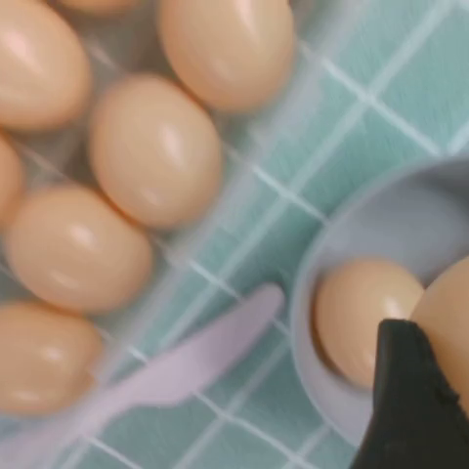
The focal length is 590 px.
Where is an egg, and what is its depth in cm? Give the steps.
Pixel: (229, 48)
Edges: (167, 56), (292, 56)
Size in the image = 292 − 167 = 125 px
True size ≈ 4.2 cm
Depth = focal length × true size / size in the image = 590 × 4.2 / 125 = 19.8 cm
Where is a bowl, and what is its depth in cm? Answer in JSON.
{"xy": [428, 215], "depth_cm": 24.5}
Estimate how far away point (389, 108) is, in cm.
23.8
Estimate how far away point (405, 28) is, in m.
0.229
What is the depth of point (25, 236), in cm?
20.5
